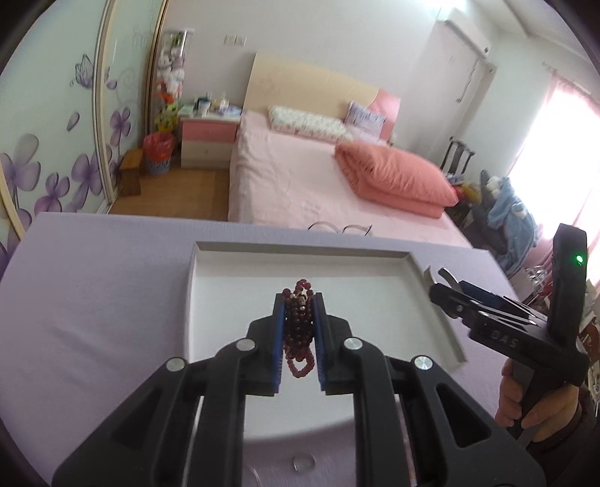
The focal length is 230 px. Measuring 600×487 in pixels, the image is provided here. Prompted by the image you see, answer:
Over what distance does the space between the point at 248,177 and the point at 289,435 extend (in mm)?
1022

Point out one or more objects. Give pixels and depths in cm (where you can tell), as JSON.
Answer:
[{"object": "dark red bead bracelet", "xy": [298, 329]}, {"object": "purple tablecloth", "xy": [94, 299]}, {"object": "grey-rimmed white tray", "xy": [300, 250], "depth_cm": 29.4}, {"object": "small silver ring", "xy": [304, 462]}]

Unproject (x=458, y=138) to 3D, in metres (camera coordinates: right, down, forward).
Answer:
(2.094, -1.402, 2.249)

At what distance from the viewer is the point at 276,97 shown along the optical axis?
166.6 centimetres

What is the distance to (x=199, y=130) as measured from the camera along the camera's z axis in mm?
1483

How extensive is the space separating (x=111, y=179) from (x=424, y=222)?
202.2 cm

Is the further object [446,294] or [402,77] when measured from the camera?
[402,77]

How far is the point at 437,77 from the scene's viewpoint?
1691 millimetres

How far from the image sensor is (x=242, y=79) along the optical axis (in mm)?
1533

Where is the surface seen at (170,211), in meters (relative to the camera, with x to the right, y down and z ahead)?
(-0.824, -0.212, 1.299)

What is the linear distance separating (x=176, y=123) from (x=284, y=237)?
1781 mm

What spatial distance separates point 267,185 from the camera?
99.3 cm

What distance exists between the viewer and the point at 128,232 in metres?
0.260

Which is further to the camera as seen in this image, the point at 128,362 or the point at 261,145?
the point at 261,145

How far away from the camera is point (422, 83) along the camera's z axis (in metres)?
1.752

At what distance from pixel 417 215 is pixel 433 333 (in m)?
1.129

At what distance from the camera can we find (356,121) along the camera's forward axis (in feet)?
6.028

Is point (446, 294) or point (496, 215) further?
point (496, 215)
